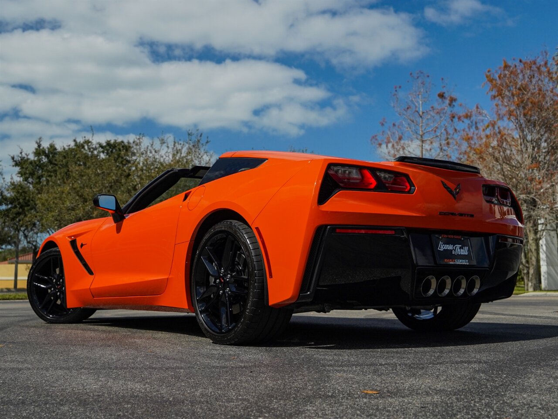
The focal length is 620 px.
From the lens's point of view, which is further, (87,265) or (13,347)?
(87,265)

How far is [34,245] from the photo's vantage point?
37.3m

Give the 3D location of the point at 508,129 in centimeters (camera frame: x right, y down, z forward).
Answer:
(959, -335, 2583)

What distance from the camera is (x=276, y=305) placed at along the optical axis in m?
3.74

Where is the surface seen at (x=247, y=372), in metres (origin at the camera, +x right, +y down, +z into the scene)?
(-0.16, 0.81, 3.05)

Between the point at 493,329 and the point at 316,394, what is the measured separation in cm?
323

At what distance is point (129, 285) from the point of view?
5.20 metres

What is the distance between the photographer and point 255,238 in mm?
3918

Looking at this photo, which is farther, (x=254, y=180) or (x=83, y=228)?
(x=83, y=228)

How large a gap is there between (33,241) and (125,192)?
979 centimetres

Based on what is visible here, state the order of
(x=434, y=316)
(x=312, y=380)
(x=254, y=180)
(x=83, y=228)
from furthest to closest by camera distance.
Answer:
(x=83, y=228), (x=434, y=316), (x=254, y=180), (x=312, y=380)

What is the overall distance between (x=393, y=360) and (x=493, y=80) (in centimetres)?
2526

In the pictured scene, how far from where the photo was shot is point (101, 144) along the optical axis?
151 ft

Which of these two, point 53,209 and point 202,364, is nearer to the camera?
point 202,364

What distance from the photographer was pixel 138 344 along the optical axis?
423 centimetres

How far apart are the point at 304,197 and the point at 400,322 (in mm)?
2882

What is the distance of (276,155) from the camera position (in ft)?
13.7

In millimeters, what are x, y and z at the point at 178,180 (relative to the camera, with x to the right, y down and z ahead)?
(-897, -263, 5504)

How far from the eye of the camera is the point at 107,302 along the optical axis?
18.4 feet

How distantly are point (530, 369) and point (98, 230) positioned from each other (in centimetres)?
413

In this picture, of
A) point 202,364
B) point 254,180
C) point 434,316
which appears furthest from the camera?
point 434,316

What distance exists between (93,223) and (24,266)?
180 feet

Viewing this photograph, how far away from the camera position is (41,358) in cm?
364
